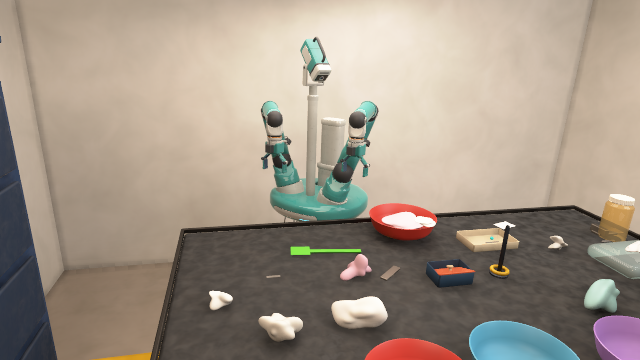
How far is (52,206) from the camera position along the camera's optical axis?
2.730 meters

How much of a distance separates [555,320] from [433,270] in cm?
39.6

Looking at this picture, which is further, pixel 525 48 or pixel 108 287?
pixel 525 48

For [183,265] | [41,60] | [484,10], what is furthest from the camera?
[484,10]

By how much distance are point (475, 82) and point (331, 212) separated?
1.847 meters

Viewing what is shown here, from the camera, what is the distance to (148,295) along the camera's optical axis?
2.629m

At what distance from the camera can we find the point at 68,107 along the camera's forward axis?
2567 mm

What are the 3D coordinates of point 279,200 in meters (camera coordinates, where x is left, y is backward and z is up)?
(0.216, -2.143, -0.109)

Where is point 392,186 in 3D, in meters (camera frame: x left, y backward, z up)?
(-0.588, -3.259, -0.053)

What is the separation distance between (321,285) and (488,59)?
8.194 feet

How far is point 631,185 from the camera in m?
2.895

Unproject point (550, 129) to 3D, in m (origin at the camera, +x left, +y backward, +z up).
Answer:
(-1.965, -3.427, 0.430)

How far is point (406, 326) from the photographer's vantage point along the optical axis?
3.980 feet

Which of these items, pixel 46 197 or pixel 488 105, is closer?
pixel 46 197

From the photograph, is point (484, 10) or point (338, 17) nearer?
point (338, 17)

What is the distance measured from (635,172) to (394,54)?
1.911 metres

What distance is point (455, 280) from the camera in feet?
4.666

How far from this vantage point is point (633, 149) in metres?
2.872

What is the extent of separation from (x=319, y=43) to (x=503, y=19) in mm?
1862

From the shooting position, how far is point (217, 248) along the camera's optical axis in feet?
5.382

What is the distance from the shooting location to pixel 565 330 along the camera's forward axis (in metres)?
1.221

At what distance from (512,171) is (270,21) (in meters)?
2.360

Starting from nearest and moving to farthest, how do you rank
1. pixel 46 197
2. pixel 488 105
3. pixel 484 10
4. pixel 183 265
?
1. pixel 183 265
2. pixel 46 197
3. pixel 484 10
4. pixel 488 105
